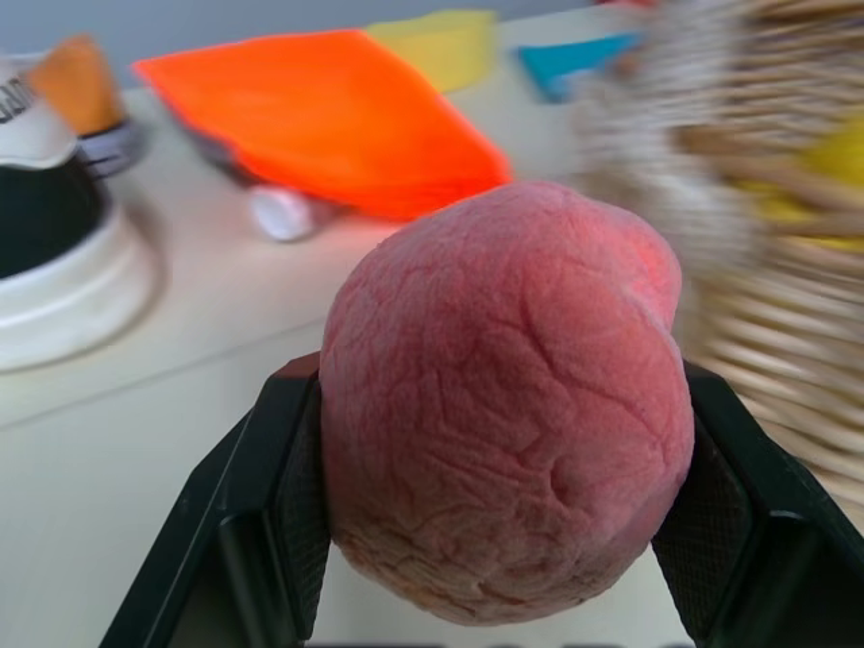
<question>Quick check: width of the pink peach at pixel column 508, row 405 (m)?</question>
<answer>about 0.047 meters</answer>
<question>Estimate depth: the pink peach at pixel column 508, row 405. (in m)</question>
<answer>about 0.060 meters</answer>
